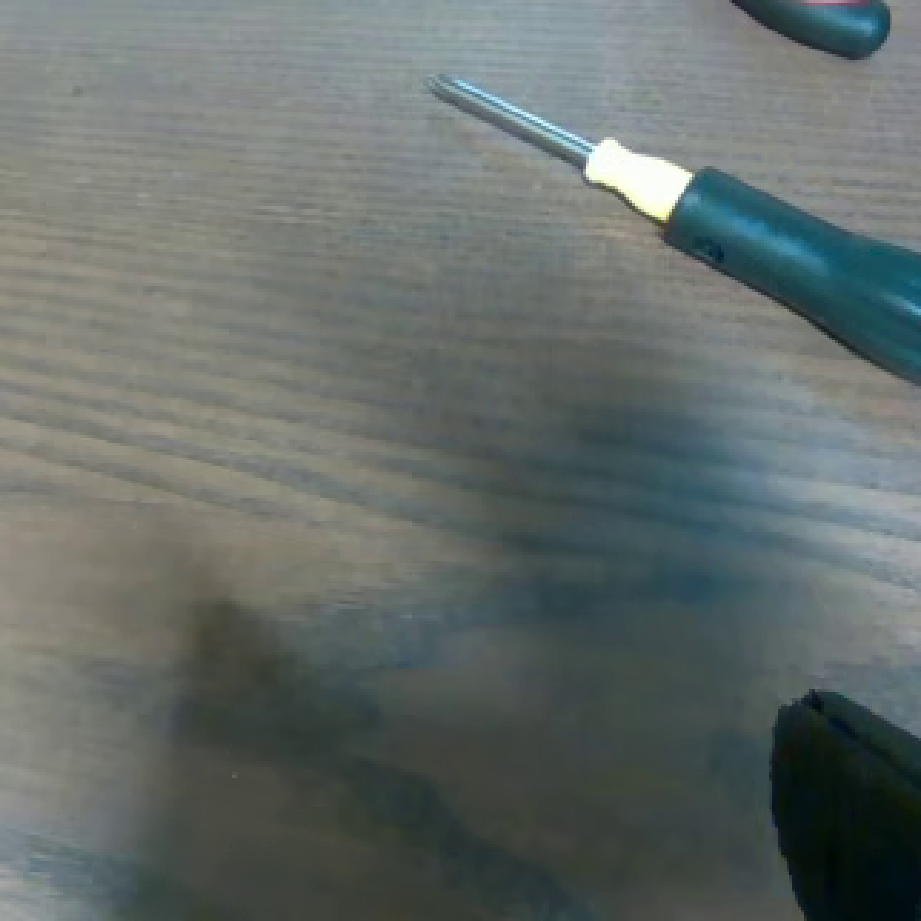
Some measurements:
the dark-handled screwdriver at pixel (902, 304) axial distance ahead of gripper (centimeters): 10.0
offset from gripper axis to the dark-handled screwdriver at pixel (902, 304) (centimeters; count right and down as positive): (11.3, -1.1)
